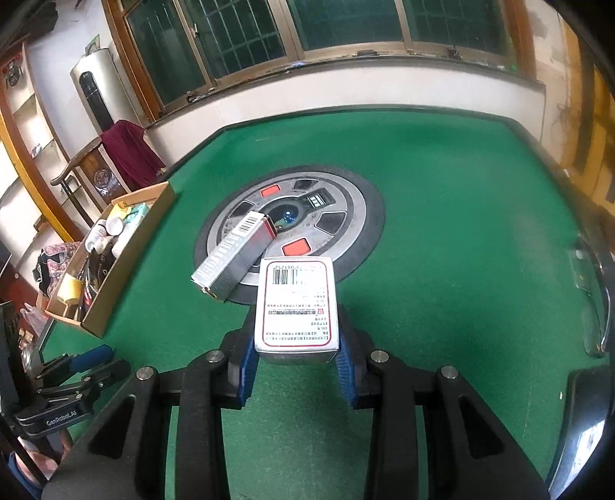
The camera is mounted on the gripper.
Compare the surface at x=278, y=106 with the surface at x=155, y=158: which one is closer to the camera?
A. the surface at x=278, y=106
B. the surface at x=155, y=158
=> B
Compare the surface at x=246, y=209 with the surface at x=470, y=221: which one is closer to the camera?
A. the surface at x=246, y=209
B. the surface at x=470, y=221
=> B
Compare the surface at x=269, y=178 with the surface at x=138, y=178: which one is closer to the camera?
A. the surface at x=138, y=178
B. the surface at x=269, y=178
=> B
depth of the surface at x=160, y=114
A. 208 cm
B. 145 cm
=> B
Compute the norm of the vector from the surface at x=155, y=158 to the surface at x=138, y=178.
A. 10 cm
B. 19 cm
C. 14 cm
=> C
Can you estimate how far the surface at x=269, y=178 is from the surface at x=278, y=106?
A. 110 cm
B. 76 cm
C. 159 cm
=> A
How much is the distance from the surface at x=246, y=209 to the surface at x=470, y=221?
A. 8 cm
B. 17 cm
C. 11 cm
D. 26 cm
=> D
